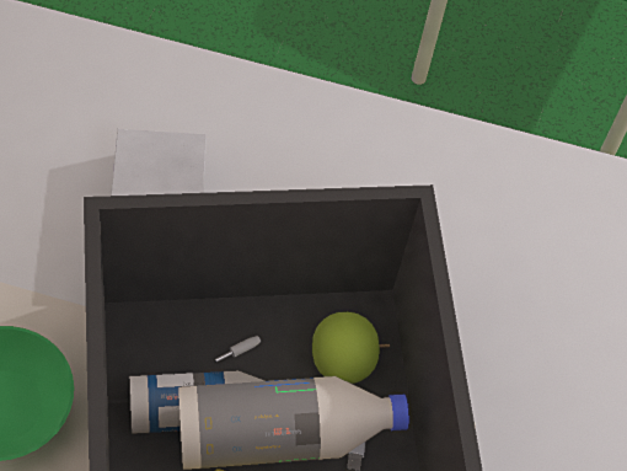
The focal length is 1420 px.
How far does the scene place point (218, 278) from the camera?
1309 millimetres

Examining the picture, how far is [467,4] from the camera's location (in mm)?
2806

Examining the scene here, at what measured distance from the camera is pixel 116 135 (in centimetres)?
142.8

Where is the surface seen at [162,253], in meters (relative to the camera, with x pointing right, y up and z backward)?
(-0.134, -0.016, -1.260)

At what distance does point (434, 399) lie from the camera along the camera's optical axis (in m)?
1.200

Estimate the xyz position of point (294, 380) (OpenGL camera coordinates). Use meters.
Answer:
(-0.016, -0.123, -1.204)

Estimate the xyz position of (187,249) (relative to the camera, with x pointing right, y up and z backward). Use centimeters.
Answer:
(-11.2, -1.2, -125.7)

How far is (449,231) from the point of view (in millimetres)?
1408

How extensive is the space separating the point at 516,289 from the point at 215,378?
1.057 feet

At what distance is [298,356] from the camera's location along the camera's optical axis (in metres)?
1.319

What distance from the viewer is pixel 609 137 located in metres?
2.557

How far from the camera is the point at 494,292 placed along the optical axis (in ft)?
4.521

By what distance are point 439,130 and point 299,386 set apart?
390 mm

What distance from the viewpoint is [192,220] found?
1216mm

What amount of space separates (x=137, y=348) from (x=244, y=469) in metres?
0.152

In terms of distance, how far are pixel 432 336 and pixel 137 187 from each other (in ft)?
1.089
